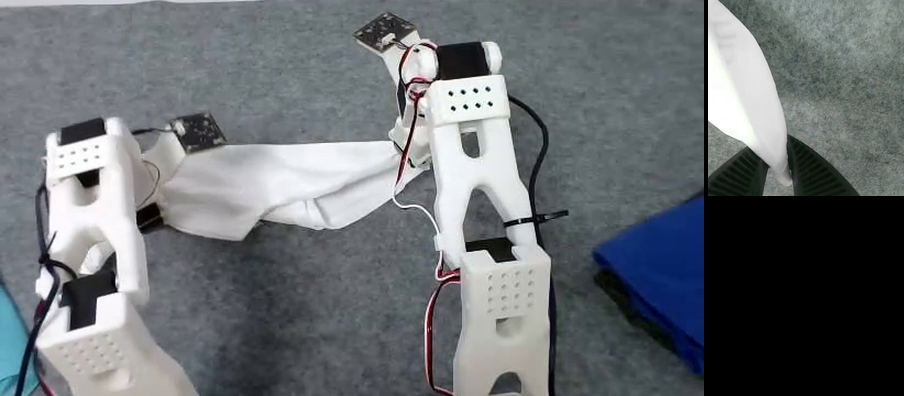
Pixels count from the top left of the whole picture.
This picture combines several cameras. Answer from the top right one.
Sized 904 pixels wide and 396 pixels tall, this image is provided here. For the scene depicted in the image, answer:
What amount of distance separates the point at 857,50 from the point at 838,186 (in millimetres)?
119

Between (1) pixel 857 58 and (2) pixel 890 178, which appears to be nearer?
(1) pixel 857 58

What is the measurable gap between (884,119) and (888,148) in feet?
0.099

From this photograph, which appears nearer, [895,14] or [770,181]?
[895,14]

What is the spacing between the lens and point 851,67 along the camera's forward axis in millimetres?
181

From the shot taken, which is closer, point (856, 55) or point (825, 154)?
point (856, 55)

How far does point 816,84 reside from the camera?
0.182 meters

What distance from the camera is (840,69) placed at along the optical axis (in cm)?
18.0

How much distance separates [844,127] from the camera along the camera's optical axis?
19.6 centimetres

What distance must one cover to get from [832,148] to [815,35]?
101 mm

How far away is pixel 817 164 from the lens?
0.341 feet

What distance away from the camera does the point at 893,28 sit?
175 millimetres

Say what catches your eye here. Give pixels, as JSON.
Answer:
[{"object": "shirt", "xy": [729, 80]}]

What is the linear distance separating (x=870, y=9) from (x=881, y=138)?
0.111m

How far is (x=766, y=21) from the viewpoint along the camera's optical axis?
6.48 inches

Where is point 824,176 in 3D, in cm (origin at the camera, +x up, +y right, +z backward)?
(-3.4, 0.8, -9.5)

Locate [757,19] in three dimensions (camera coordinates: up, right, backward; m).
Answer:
(0.058, -0.037, -0.163)

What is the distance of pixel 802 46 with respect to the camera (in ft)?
0.565
